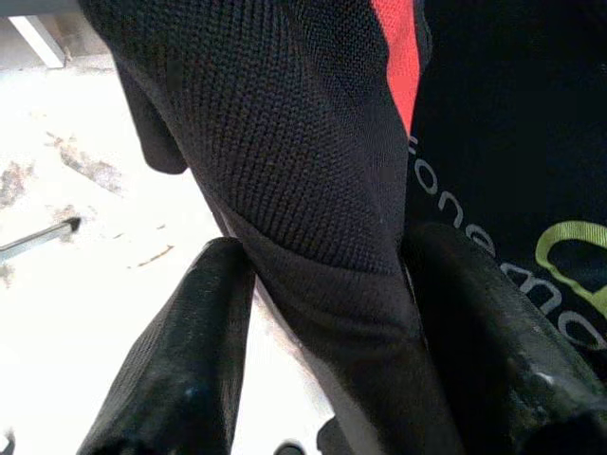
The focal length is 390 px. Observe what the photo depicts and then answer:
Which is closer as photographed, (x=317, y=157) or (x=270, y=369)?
(x=317, y=157)

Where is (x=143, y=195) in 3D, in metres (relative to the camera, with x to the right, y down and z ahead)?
(-0.324, -0.061, 0.766)

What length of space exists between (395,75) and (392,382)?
6.5cm

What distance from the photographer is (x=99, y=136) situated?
0.81 m

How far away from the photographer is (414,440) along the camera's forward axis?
0.244ft

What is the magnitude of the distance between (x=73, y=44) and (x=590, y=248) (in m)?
1.05

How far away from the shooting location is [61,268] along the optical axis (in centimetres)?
72.2

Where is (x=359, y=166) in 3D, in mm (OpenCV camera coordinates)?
(9, -11, 68)

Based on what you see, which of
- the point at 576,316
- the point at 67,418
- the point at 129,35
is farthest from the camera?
the point at 67,418

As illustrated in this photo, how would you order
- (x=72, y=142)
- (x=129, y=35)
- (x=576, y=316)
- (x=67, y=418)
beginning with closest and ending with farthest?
(x=129, y=35) < (x=576, y=316) < (x=67, y=418) < (x=72, y=142)

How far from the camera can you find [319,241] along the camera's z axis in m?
0.06

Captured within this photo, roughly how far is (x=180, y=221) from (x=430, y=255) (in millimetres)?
723

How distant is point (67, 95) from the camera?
0.84 metres

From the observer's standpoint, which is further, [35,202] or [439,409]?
[35,202]

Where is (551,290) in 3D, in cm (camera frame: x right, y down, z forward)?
(12.8, 3.4, 20.0)

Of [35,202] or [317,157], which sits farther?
[35,202]

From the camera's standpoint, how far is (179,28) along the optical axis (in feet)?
0.18

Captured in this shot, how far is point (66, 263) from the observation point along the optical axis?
726 millimetres

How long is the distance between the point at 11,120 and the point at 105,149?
218 mm

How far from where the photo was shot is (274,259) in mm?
68

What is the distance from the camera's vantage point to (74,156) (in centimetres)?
79.1

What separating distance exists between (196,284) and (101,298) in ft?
2.42

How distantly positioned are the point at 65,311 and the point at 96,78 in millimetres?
508
